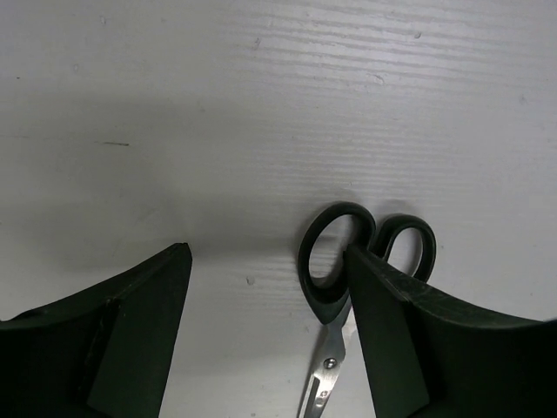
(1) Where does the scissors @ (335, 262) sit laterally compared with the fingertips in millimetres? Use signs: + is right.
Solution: 31
